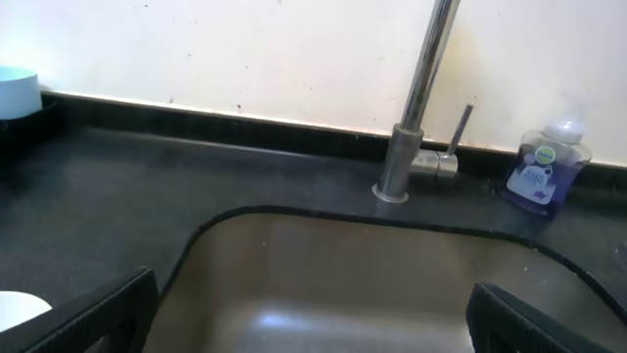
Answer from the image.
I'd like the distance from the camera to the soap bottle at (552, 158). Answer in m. ~0.399m
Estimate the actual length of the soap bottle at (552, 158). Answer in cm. ~12.7cm
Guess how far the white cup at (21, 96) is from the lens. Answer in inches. ~15.5in
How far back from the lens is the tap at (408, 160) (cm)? ~37.5cm
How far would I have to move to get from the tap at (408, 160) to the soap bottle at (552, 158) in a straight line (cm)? ~19.0cm
